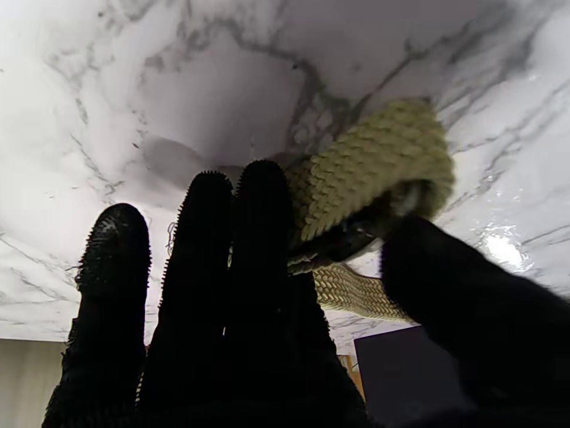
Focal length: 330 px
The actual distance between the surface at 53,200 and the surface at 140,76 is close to 3.2 inches.
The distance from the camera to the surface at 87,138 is 4.1 inches.
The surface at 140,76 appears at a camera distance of 3.4 inches.
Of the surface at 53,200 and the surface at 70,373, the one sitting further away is the surface at 53,200.
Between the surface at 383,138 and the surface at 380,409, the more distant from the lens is the surface at 380,409.
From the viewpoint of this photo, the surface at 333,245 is 4.3 inches away.
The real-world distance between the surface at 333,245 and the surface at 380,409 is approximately 19.1 inches.
